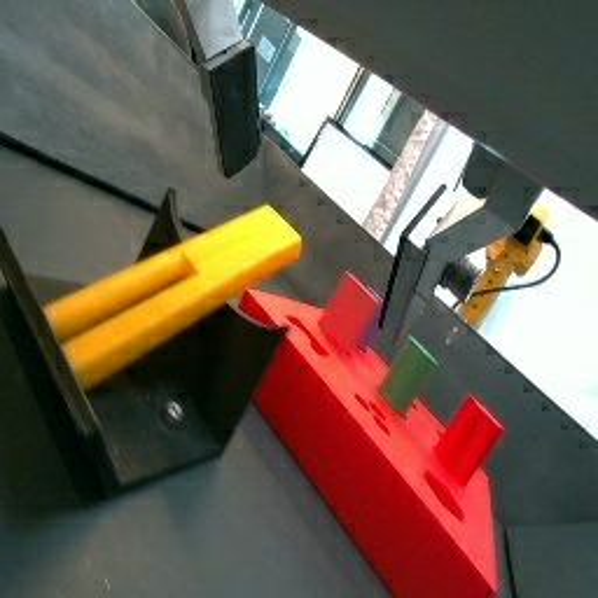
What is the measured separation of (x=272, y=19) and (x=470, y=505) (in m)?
4.309

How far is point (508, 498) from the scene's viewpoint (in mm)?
501

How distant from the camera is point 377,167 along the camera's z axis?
243.1cm

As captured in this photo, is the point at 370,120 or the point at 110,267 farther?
the point at 370,120

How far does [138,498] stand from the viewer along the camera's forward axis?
0.164 meters

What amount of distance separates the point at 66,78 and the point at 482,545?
0.485 m

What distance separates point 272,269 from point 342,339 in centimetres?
15.2

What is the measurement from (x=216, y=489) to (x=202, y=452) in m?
0.017

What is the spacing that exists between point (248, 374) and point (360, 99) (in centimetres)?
362.5

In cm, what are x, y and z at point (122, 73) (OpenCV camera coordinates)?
(-20.6, -20.6, 44.0)

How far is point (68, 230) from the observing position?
11.48 inches

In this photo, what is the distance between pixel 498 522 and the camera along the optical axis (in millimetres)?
500

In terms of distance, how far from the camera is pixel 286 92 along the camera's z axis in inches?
146.45

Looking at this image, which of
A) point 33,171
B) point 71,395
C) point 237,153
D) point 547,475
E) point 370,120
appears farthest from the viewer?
point 370,120

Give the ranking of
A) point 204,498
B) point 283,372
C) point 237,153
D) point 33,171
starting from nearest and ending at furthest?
point 237,153, point 204,498, point 283,372, point 33,171

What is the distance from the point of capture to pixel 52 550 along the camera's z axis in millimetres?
128

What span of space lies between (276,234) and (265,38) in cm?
418.1

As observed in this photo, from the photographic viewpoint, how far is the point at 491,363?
1.791 ft

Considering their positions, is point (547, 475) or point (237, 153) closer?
point (237, 153)

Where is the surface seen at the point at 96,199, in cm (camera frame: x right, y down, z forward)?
(-20.1, -7.7, 37.3)

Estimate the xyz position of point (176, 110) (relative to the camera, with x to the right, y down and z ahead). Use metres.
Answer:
(-0.166, -0.202, 0.519)

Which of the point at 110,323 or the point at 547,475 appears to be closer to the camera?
the point at 110,323

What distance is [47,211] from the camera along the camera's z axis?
290 mm
